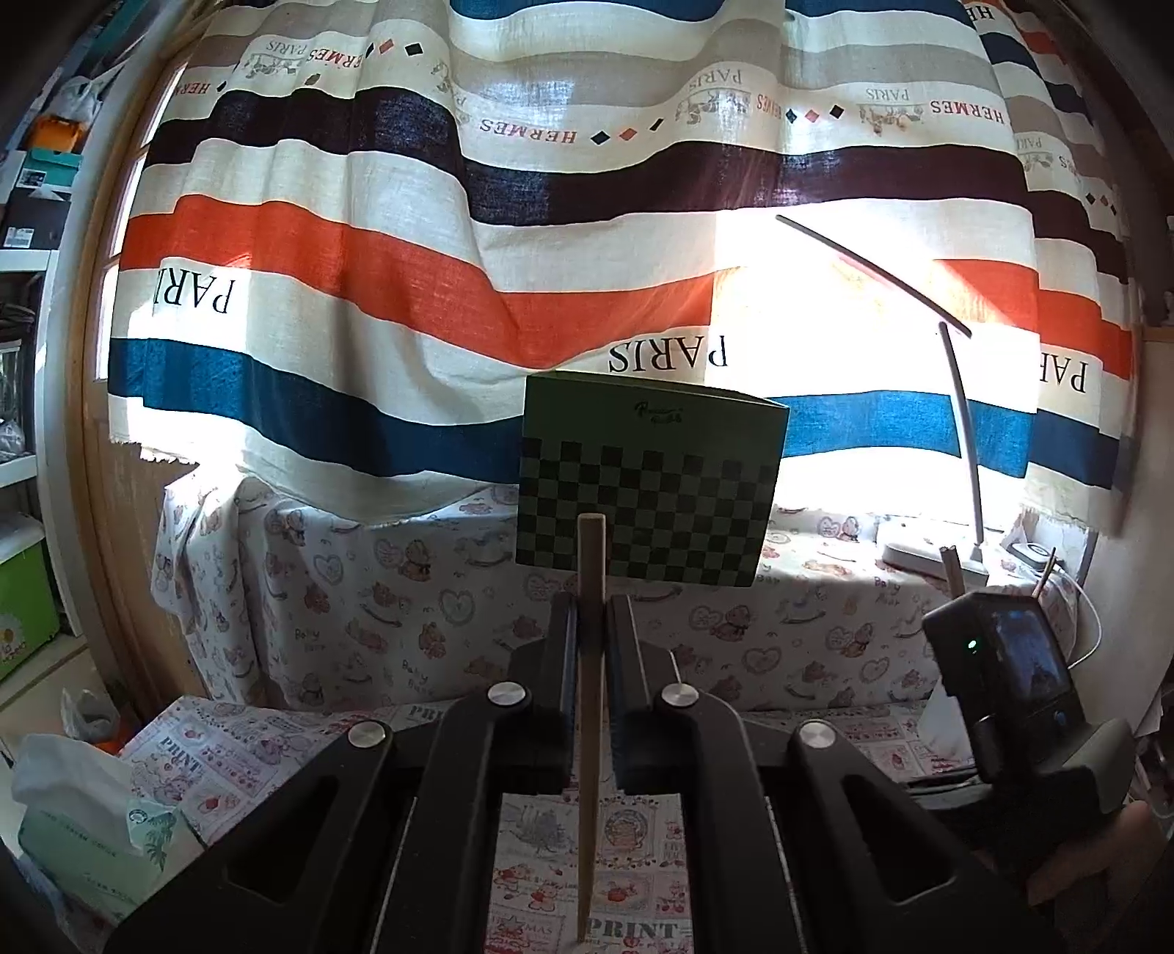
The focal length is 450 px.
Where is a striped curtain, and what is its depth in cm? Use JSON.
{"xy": [439, 257], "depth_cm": 29.0}
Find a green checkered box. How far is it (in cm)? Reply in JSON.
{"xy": [652, 483], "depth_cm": 29.0}
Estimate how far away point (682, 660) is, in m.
0.352
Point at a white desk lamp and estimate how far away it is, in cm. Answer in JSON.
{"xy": [971, 462], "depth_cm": 31.1}
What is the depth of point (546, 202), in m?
0.323
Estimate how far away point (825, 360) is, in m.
0.394
